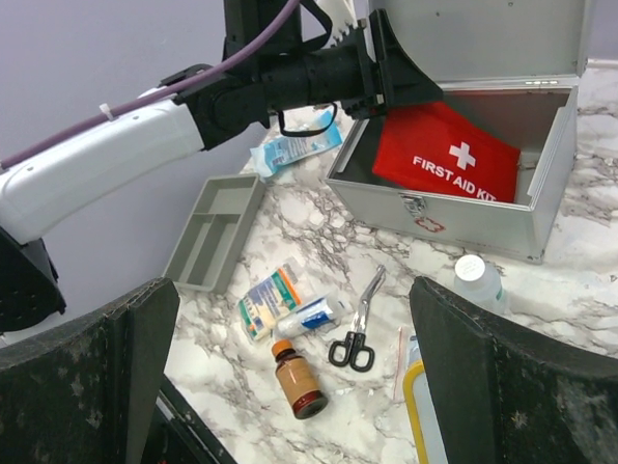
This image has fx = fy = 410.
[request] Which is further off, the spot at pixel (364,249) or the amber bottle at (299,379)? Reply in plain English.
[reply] The spot at pixel (364,249).
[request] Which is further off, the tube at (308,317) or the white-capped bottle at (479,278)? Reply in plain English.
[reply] The tube.
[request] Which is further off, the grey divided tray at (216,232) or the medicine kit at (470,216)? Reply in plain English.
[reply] The grey divided tray.
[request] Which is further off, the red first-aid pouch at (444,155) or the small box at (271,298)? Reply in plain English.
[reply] The small box.
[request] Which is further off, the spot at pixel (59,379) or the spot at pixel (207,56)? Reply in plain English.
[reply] The spot at pixel (207,56).
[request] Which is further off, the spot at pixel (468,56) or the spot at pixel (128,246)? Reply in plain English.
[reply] The spot at pixel (128,246).
